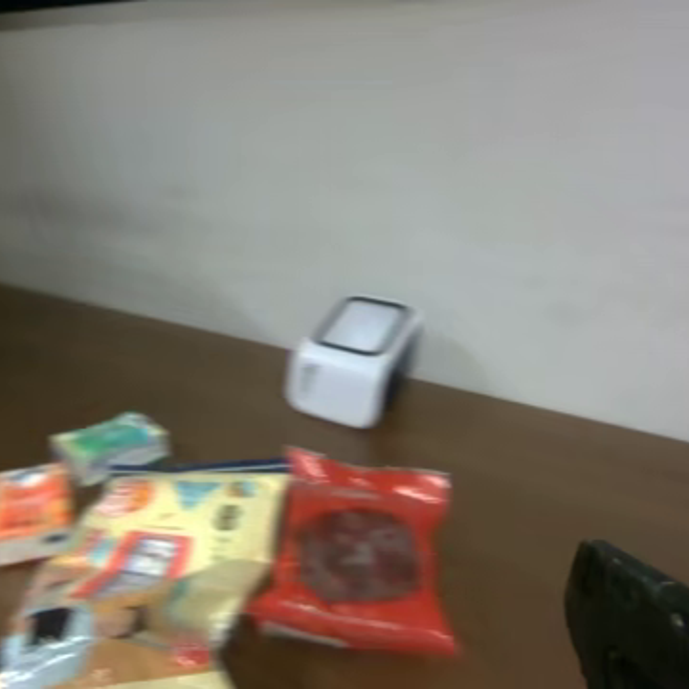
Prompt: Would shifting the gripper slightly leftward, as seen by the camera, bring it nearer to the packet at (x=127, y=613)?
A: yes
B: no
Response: A

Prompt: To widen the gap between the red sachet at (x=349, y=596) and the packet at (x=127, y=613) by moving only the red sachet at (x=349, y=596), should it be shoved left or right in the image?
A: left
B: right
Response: B

